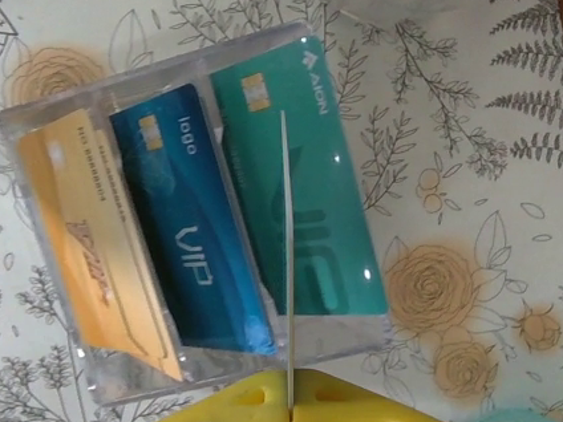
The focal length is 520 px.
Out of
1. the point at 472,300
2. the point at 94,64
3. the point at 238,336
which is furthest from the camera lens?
the point at 472,300

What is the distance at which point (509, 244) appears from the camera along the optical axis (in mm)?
229

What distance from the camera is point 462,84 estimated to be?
0.217 metres

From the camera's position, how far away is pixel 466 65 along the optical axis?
21.6cm

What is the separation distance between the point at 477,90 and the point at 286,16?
87mm

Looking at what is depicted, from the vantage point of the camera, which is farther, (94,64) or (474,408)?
(474,408)

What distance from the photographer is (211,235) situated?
168 millimetres

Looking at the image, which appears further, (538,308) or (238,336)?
(538,308)

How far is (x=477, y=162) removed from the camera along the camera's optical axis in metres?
0.222

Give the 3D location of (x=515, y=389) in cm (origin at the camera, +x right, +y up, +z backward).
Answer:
(10.8, -8.2, -23.9)

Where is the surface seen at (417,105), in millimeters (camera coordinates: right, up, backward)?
(57, 44, -216)

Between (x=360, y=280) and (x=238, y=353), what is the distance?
2.09 inches

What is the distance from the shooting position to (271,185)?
0.163 meters

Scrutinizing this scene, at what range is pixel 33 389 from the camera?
21.8 centimetres

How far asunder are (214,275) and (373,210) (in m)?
0.081

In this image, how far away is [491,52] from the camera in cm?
21.6

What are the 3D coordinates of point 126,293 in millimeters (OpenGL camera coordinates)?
(-53, -28, -178)

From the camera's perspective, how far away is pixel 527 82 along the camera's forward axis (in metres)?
0.219

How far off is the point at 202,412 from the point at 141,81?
4.41 inches

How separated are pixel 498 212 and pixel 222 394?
0.181 metres

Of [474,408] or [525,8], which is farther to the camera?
[474,408]

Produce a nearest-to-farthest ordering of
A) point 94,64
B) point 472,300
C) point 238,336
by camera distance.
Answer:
point 238,336, point 94,64, point 472,300

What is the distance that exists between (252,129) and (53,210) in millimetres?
86
